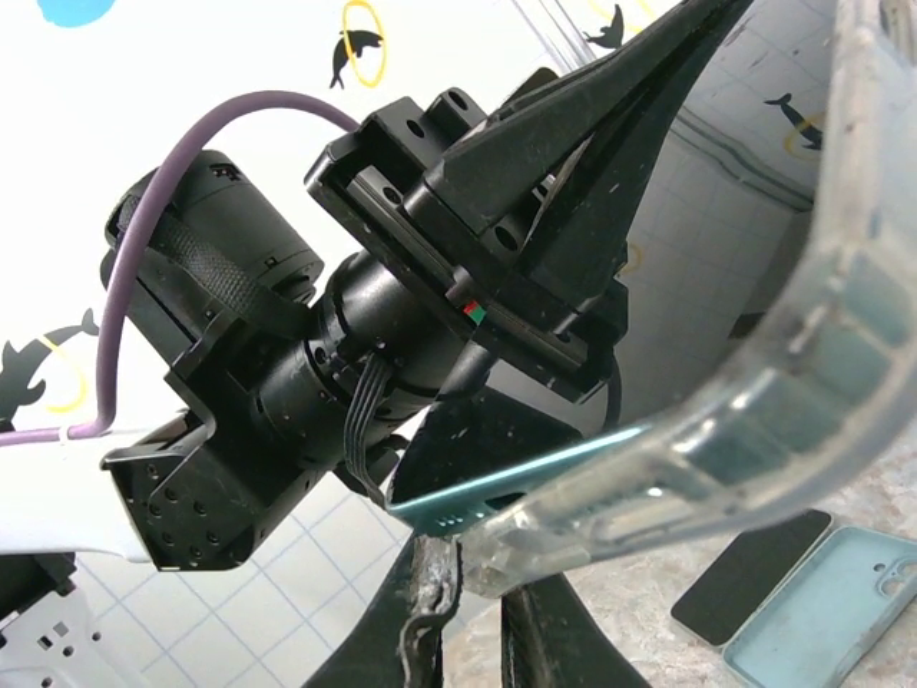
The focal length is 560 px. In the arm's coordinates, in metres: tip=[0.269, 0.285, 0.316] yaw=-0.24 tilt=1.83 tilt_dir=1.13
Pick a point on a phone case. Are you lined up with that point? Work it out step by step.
Phone case: pixel (828, 612)
Going straight down, the gripper lands: below the image
Error right in the image ~ 0.087 m
Error up in the image ~ 0.279 m
Image right, in the arm's axes = (cos(yaw), sin(yaw)) = (cos(-0.24), sin(-0.24)) = (0.971, -0.238)
Image up, in the arm's axes = (-sin(yaw), cos(yaw)) = (0.238, 0.971)
Move = error right * image right + error up * image up = 0.087 * (0.971, -0.238) + 0.279 * (0.238, 0.971) = (0.151, 0.250) m
New position = tip + move = (0.269, 0.285) + (0.151, 0.250) = (0.420, 0.535) m
Length of the move = sqrt(0.151**2 + 0.250**2) = 0.292 m
Lined up (within 0.02 m)? 0.292 >= 0.02, so no
